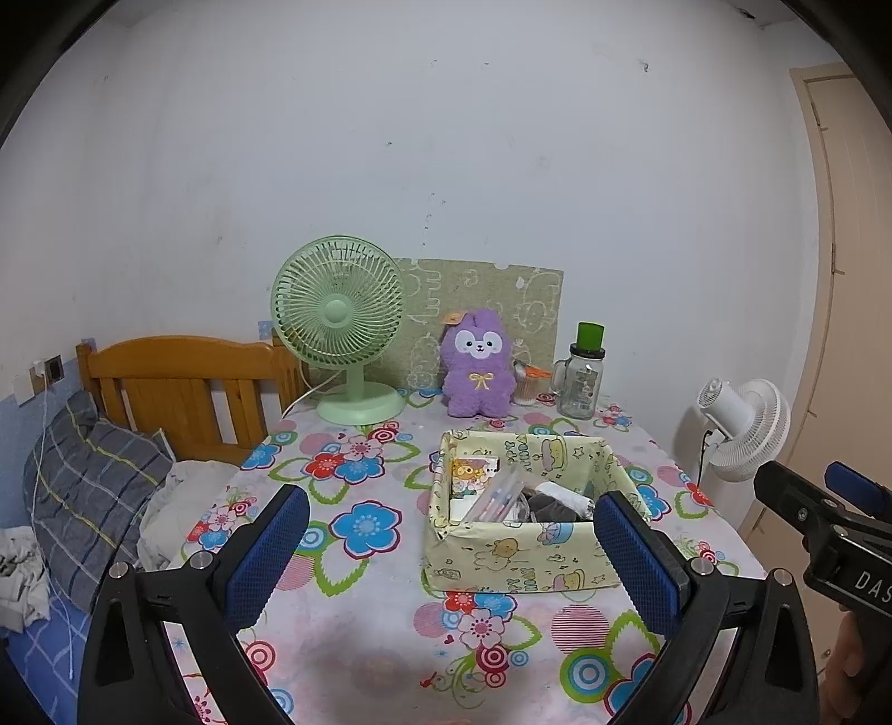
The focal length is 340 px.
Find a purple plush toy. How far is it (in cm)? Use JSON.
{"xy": [479, 371], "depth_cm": 63.3}
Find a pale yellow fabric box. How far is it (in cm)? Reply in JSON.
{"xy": [521, 513], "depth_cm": 30.6}
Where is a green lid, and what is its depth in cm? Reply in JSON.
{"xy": [590, 337], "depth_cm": 60.5}
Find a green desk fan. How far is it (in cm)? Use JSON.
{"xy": [340, 334], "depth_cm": 49.6}
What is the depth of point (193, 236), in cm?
60.4
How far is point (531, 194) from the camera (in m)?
0.62
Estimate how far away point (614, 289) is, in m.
0.70
